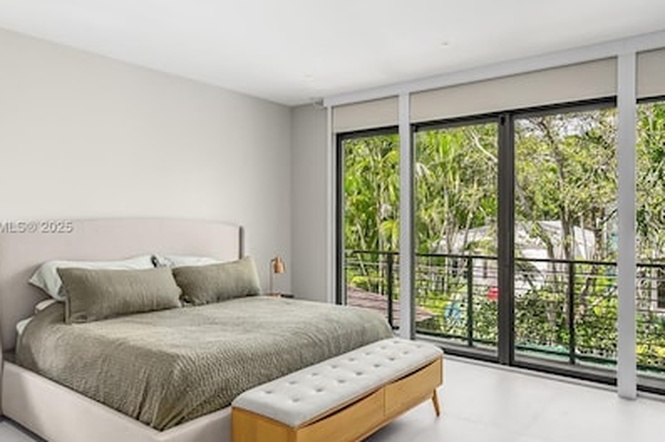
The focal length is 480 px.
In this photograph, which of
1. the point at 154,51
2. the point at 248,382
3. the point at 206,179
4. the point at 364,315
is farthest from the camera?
the point at 206,179

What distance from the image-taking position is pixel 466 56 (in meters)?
3.83

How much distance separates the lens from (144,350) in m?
2.57

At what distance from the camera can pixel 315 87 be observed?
4.92 metres

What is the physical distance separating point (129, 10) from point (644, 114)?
14.1ft

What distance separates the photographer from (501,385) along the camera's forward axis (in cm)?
363

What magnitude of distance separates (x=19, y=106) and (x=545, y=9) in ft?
12.0

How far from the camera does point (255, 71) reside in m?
4.44

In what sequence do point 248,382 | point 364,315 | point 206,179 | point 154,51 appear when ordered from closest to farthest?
point 248,382 < point 364,315 < point 154,51 < point 206,179

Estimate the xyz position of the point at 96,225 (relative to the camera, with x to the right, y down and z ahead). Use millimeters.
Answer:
(-1814, 37, 4054)

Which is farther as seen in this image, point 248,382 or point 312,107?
point 312,107

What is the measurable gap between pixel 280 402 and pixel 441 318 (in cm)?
301

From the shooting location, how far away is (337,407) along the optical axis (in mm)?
2356

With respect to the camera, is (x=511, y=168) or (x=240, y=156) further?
(x=240, y=156)

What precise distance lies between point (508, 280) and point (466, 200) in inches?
47.2

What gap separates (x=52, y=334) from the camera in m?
3.15

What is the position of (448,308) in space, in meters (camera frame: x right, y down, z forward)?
(1.21, 0.92, 4.89)

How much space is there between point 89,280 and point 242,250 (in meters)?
1.84

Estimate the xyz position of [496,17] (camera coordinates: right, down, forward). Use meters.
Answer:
(1.08, -1.33, 3.08)

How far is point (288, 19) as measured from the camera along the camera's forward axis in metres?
3.30

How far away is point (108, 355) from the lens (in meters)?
2.70

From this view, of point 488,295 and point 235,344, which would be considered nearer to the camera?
point 235,344

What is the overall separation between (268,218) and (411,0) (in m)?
3.13
